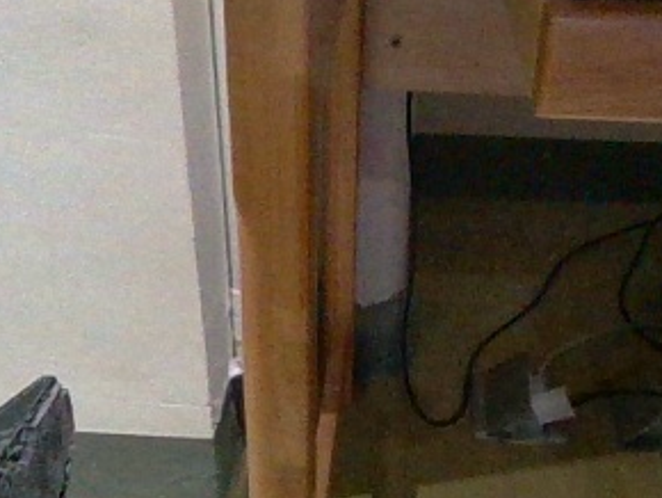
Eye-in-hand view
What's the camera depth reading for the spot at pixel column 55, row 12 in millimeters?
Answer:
695 mm
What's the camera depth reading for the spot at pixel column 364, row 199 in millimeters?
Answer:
986 mm
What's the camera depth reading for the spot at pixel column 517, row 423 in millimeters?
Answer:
1067 mm
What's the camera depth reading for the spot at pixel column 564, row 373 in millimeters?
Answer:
1150 mm
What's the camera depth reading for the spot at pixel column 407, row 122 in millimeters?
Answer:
950 mm
